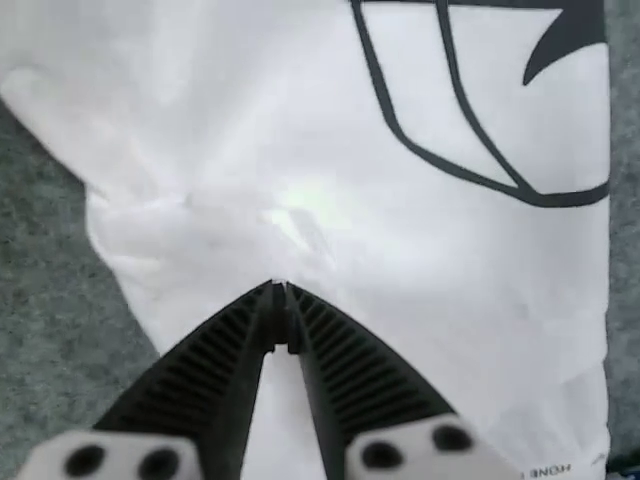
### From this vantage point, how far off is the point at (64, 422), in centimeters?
Around 16.5 centimeters

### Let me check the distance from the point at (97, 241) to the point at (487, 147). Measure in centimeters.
Around 11.7 centimeters

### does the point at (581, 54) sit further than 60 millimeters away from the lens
Yes

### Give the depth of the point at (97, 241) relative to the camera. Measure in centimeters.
Around 13.5 centimeters

